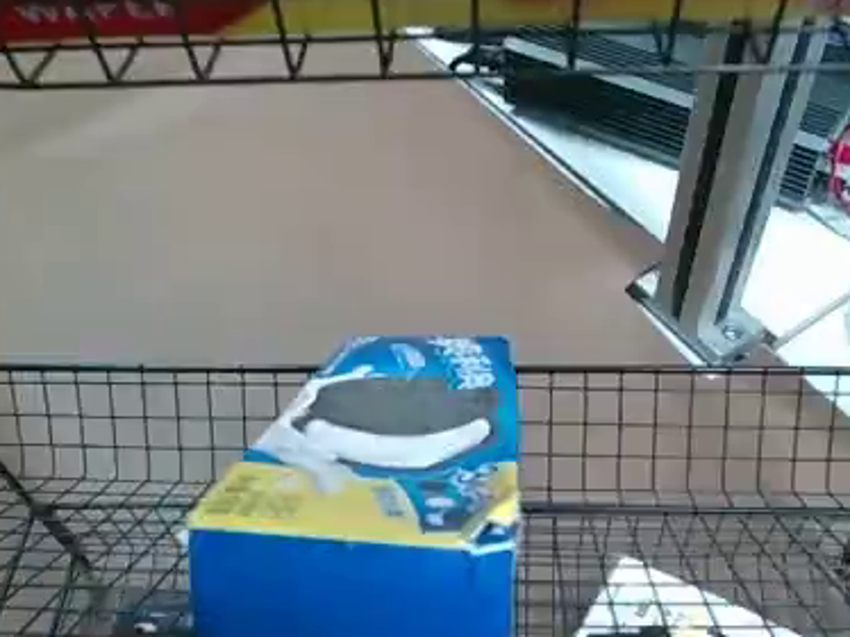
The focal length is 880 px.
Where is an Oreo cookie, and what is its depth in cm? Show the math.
Pixel: (364, 578)
Opposite edges: (187, 554), (513, 570)
Size in the image = √((513 − 187)² + (570 − 554)²) = 326 px
Real size ≈ 5.6 cm
Depth = focal length × real size / size in the image = 880 × 5.6 / 326 = 15.1 cm
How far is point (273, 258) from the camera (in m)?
0.596
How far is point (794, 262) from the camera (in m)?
0.572
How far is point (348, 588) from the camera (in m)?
0.150
